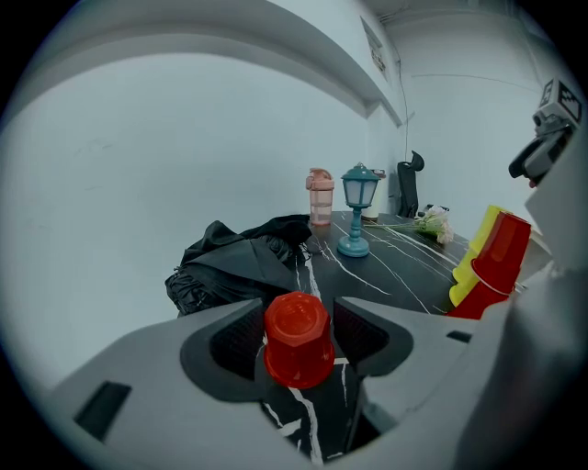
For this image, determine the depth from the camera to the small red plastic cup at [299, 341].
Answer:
8.8 centimeters.
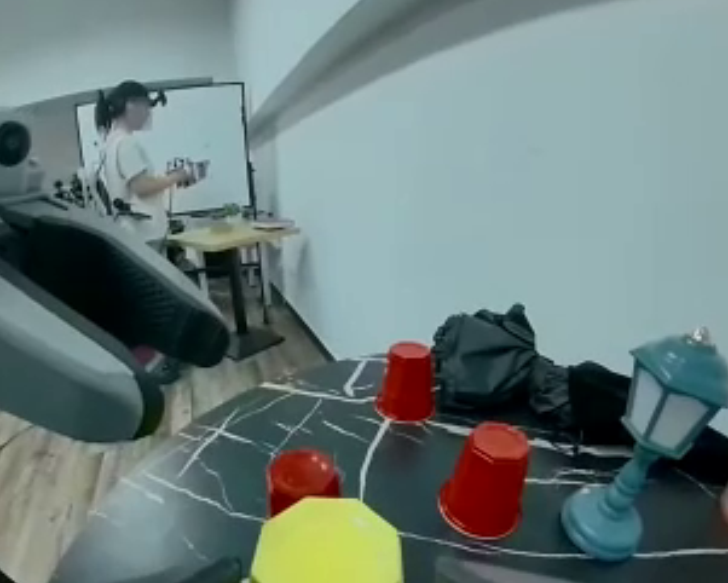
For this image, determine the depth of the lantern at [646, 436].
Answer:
20.5 centimeters.
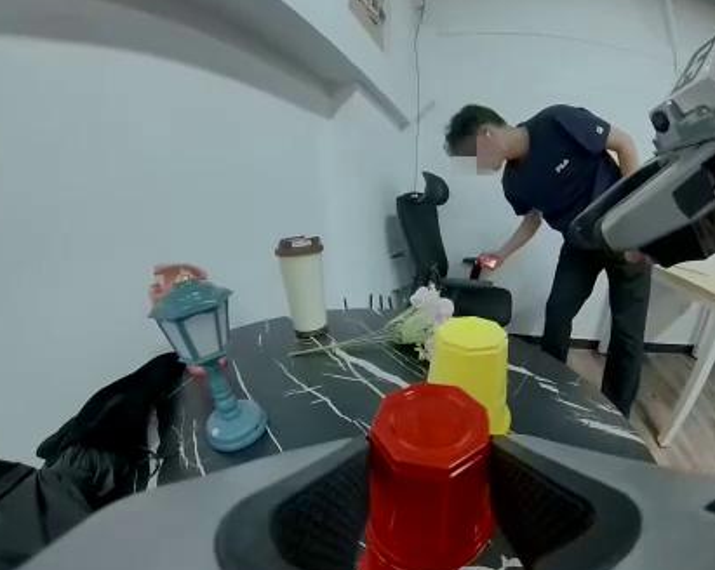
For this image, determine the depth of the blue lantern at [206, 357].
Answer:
24.8 centimeters.
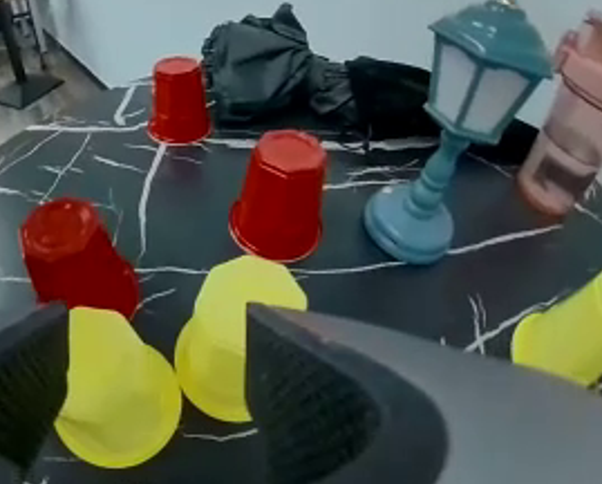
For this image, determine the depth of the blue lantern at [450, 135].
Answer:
22.9 centimeters.
